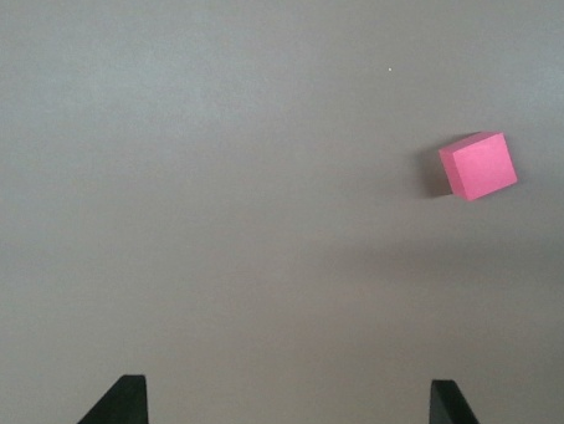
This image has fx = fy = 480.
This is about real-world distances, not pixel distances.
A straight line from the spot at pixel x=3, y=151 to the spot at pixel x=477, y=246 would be sixty-one centimetres long.
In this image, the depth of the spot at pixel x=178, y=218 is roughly sixty-two centimetres.
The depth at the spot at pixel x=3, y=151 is sixty-two centimetres.
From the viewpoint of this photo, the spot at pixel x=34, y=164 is sixty-two centimetres away.
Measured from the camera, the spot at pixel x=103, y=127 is sixty-one centimetres away.
